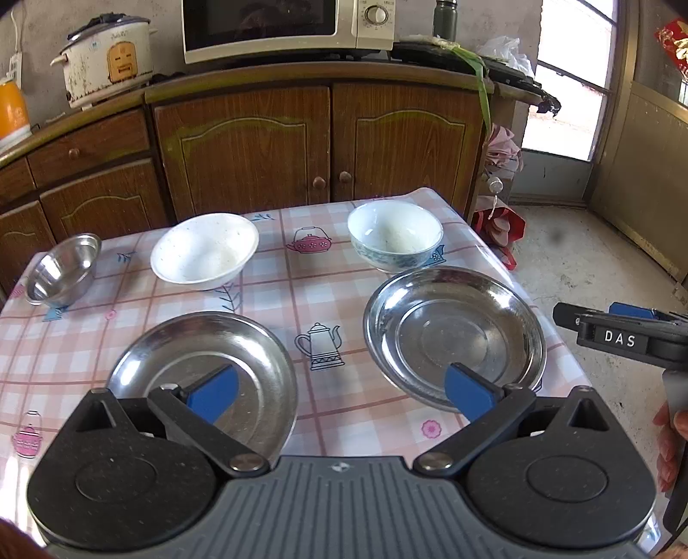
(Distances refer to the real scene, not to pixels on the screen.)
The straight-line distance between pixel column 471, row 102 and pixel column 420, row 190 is 27.7cm.
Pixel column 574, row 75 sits 110.9cm from the camera.
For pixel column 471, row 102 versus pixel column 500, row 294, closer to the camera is pixel column 500, row 294.
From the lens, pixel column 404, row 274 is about 39.1cm away.
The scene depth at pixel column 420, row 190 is 59.8cm.
